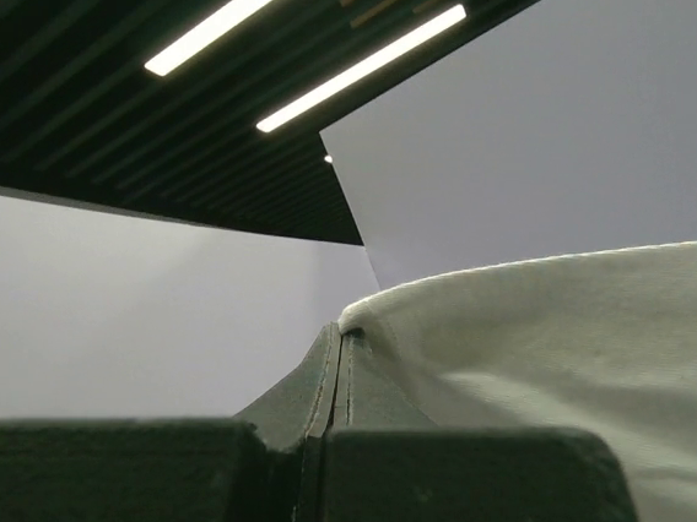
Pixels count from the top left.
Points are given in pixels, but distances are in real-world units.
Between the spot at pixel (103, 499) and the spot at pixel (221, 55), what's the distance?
about 2944 mm
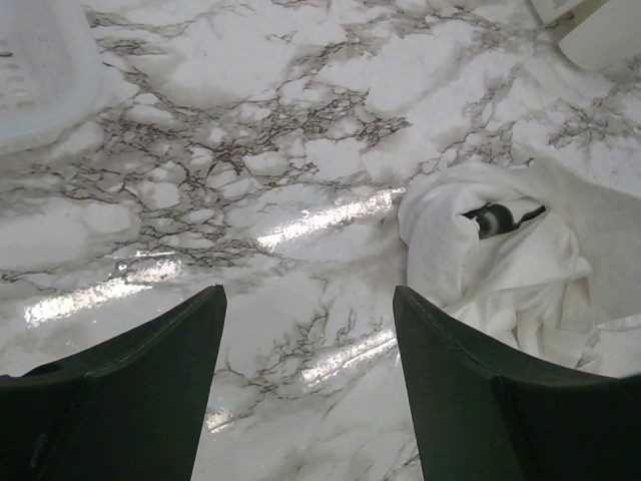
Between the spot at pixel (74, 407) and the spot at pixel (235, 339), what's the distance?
about 265 mm
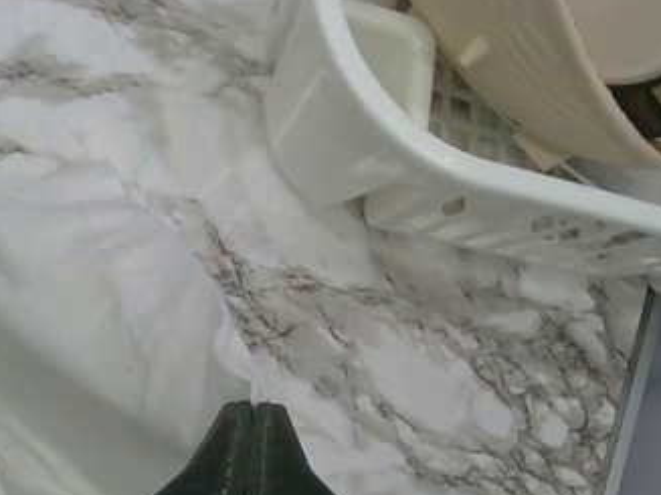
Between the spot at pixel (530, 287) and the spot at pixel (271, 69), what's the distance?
about 216 mm
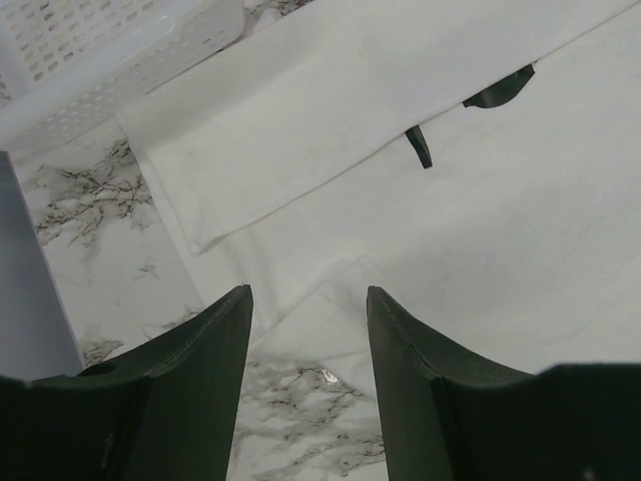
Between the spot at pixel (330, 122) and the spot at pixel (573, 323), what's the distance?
about 225 mm
